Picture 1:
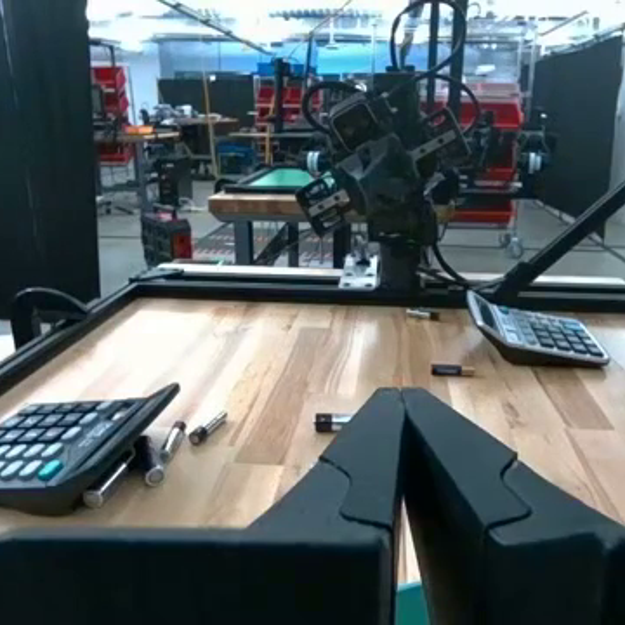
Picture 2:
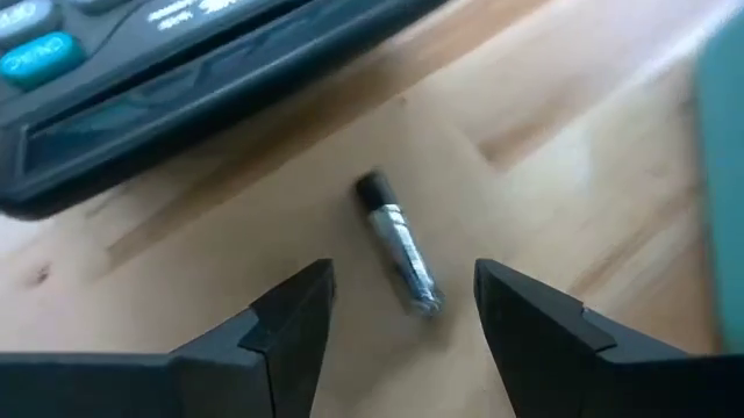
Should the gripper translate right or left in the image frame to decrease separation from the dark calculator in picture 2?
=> left
